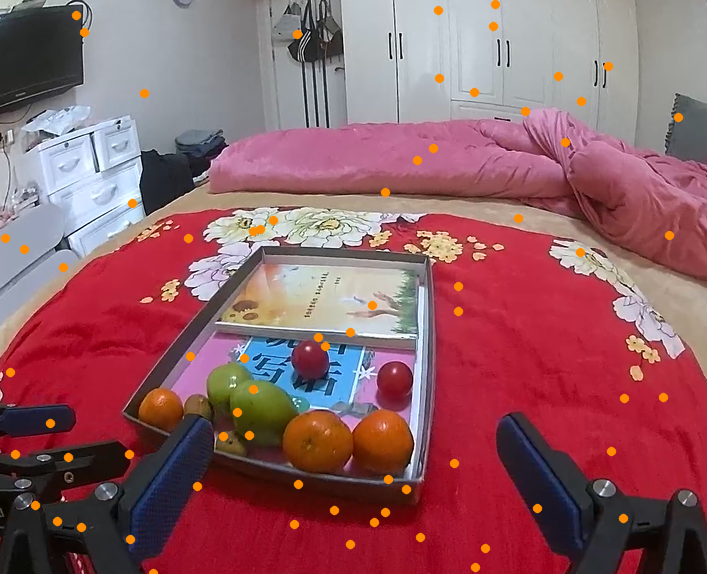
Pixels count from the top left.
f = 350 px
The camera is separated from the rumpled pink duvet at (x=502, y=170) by 27.4 inches.
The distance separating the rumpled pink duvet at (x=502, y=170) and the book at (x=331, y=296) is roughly 21.7 inches.
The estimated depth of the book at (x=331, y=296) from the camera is 14.9 inches.
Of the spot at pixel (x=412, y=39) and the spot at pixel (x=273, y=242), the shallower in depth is the spot at pixel (x=273, y=242).
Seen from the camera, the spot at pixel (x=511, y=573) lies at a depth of 5.1 inches.
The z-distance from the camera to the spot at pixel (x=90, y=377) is 11.0 inches.
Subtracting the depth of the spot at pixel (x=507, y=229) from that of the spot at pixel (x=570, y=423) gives -11.9 inches.
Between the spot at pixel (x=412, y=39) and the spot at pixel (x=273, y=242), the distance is 96.0 inches.
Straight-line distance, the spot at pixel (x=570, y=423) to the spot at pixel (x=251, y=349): 11.5 inches.
